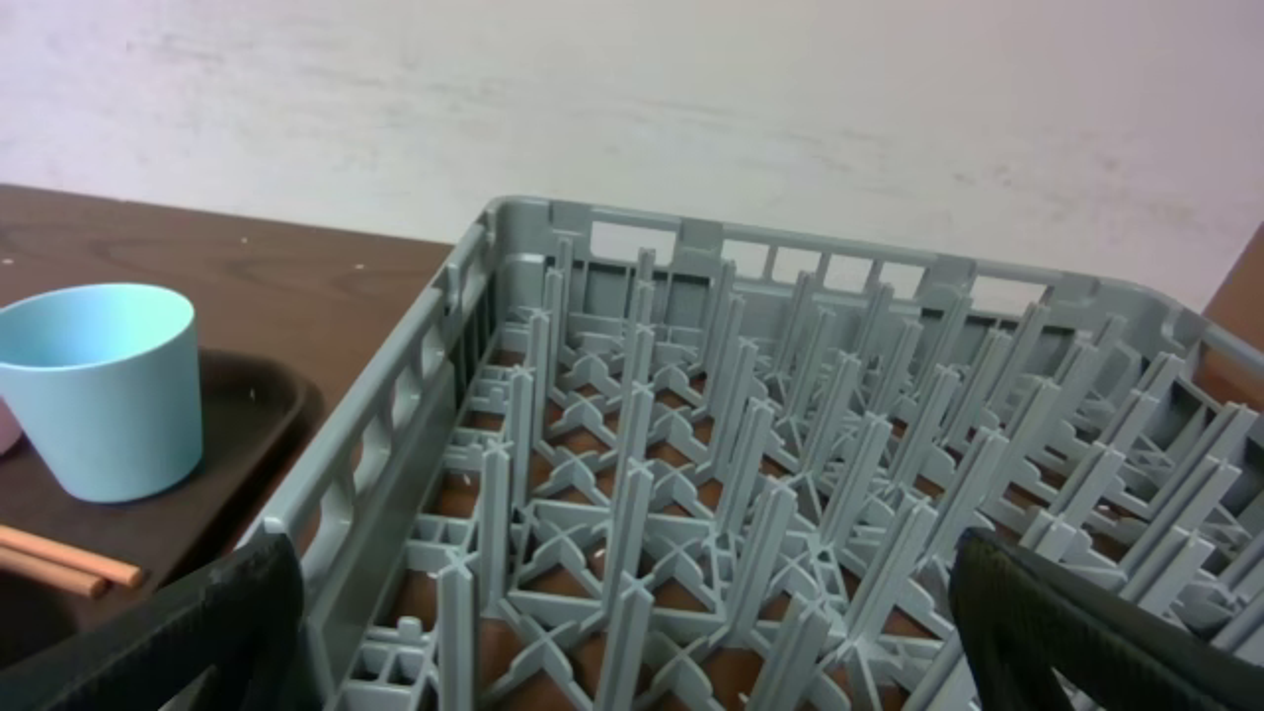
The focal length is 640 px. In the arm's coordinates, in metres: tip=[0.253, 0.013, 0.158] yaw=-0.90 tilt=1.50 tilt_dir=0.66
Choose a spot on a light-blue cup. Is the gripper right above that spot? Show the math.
Light-blue cup: at (99, 342)
Going straight down, the gripper lands: below the image
Gap right in the image: about -0.246 m
Gap up in the image: about 0.199 m
Image right, in the arm's axes = (cos(yaw), sin(yaw)) = (cos(-0.90), sin(-0.90)) = (0.622, -0.783)
Image up, in the arm's axes = (-sin(yaw), cos(yaw)) = (0.783, 0.622)
Move = gap right * image right + gap up * image up = -0.246 * (0.622, -0.783) + 0.199 * (0.783, 0.622) = (0.003, 0.316) m
Target = tip + move = (0.253, 0.013) + (0.003, 0.316) = (0.256, 0.329) m
Distance to move = sqrt(0.003^2 + 0.316^2) = 0.316 m
Lined up (within 0.02 m)? 0.316 >= 0.02, so no
